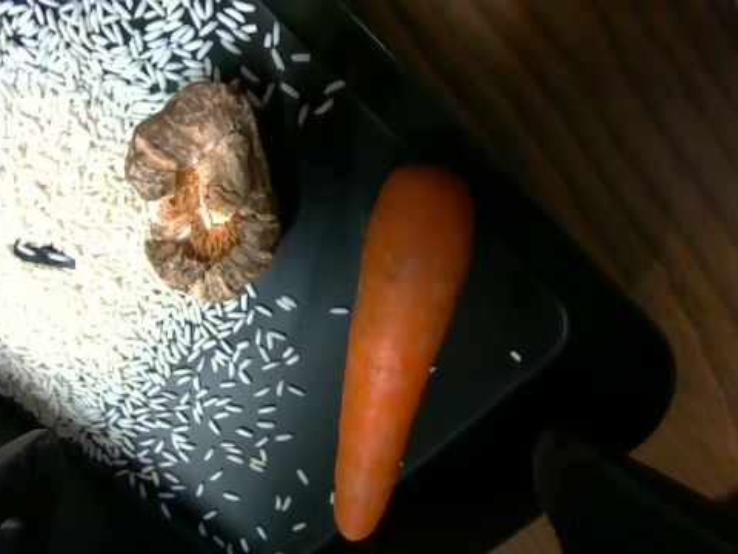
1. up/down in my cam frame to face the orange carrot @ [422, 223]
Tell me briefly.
Needs to go up.
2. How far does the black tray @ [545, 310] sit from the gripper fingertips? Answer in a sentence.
The black tray @ [545, 310] is 117 mm away.
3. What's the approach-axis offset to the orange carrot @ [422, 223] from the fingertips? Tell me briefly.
About 56 mm, forward only.
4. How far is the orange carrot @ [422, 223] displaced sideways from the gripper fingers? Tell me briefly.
Close to 33 mm to the right.
